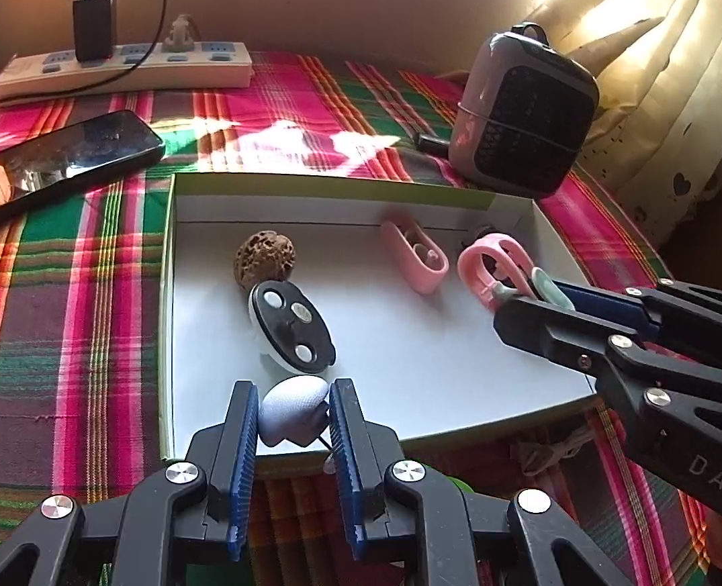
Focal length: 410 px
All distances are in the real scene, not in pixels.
Q1. How distant is the spot at pixel 313,474 from the spot at pixel 183,21? Answer in a sentence.
A1. The distance is about 0.407 m.

Q2. Please tell me the depth of the spot at pixel 381,207 as seen from the camera. Answer in a sentence.
A2. The spot at pixel 381,207 sits about 0.244 m away.

Q3. farther from camera: the spot at pixel 313,474 than the spot at pixel 183,21?
A3. no

Q4. Report the point-to-point distance between the spot at pixel 436,380 and the spot at pixel 544,260. Tell me briefly.
A4. Around 0.131 m.

Q5. How far does the spot at pixel 573,448 lie from the point of view of this shot? Answer in a sentence.
A5. It's 0.196 m away.

Q6. Assess if the spot at pixel 383,516 is at a larger distance from the camera than the spot at pixel 544,260.
A6. no

